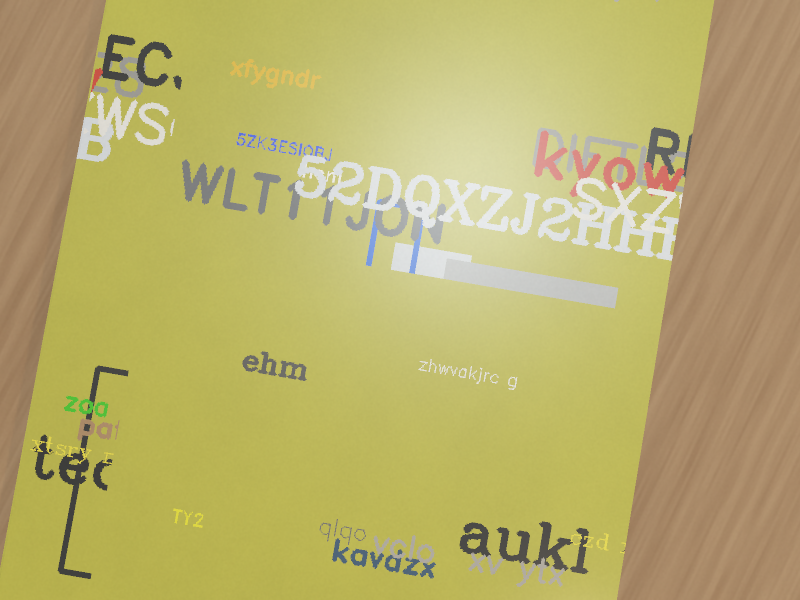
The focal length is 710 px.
* **lens-to-surface at <518, 187> distance:** 19.2 cm
* **depth of the surface at <473, 305>:** 19.1 cm
* **camera depth of the surface at <432, 170>:** 19.2 cm
* **camera depth of the surface at <174, 499>:** 18.9 cm
